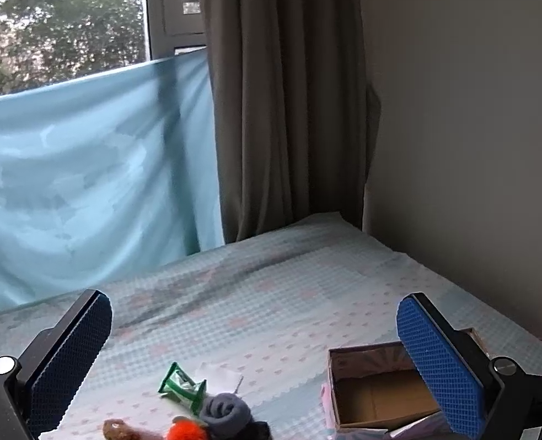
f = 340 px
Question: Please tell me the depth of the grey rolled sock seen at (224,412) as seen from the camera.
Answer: 21.3 inches

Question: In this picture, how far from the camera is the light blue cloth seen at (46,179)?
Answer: 33.5 inches

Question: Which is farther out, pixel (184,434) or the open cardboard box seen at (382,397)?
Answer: the open cardboard box seen at (382,397)

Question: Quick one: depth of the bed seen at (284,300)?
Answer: 35.4 inches

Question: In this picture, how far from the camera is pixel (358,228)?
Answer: 50.6 inches

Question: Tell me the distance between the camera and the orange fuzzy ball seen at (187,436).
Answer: 19.5 inches

